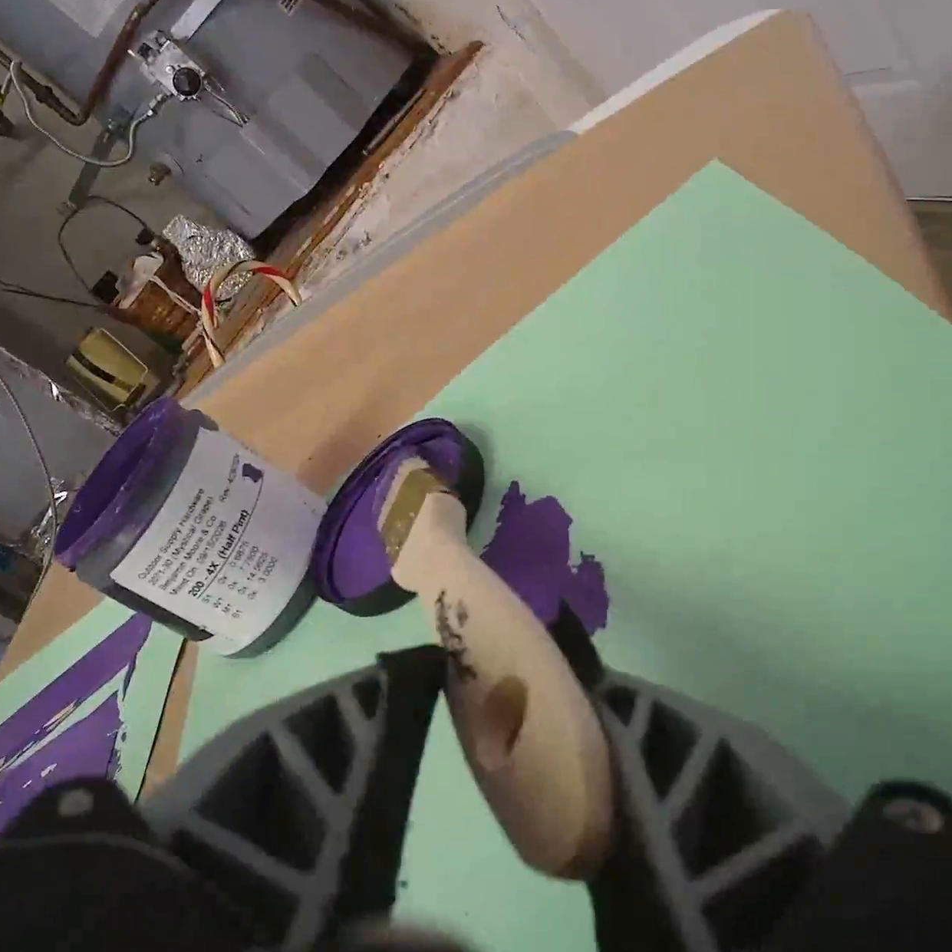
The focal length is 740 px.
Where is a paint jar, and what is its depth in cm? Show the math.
Location: (181, 525)
Edges: (148, 615), (258, 455)
Size in the image = √((258 - 148)² + (615 - 455)²) = 194 px
True size ≈ 6.6 cm
Depth = focal length · true size / size in the image = 740 · 6.6 / 194 = 25.2 cm
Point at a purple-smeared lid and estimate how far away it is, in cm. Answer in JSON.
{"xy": [351, 562], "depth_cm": 25.3}
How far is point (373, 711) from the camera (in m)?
0.097
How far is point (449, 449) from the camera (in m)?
0.246
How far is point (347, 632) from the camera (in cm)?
23.9
